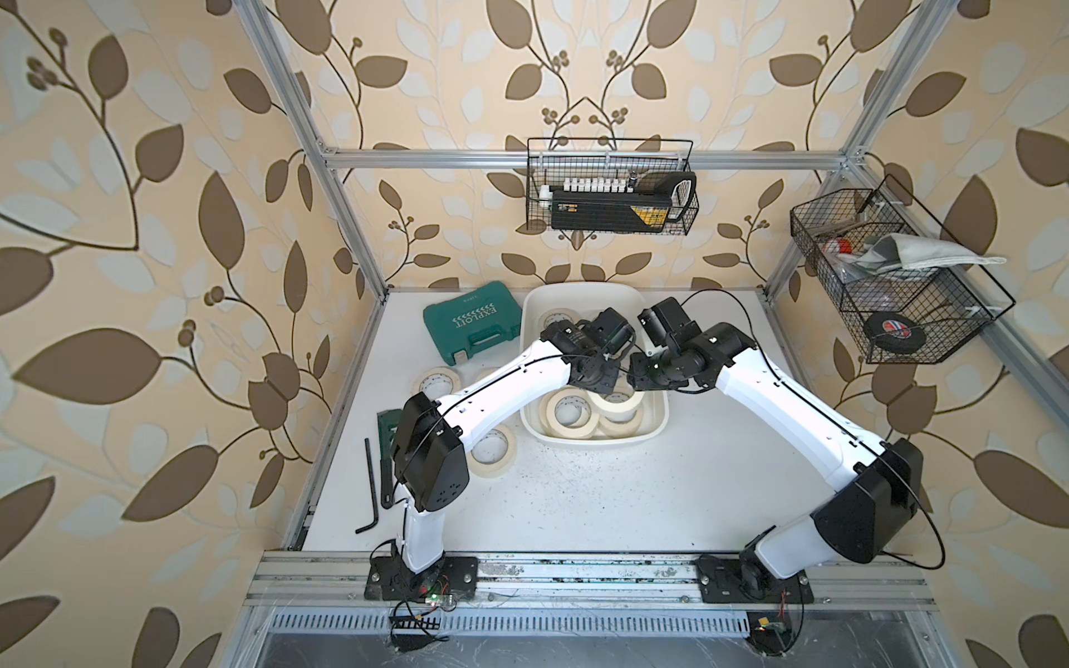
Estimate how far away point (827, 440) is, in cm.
45.2
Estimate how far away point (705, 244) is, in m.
1.14
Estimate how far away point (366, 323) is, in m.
1.22
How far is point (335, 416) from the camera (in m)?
1.03
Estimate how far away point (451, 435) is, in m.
0.46
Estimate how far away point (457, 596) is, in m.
0.73
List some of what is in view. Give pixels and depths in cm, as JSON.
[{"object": "green tool case", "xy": [462, 325], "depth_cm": 108.5}, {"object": "aluminium base rail", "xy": [519, 592], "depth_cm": 74.3}, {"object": "black hex key", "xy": [376, 515], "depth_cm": 82.2}]
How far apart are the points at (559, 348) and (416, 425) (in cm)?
21.0
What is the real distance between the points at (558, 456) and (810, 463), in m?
0.54
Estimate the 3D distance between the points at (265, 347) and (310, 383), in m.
0.18
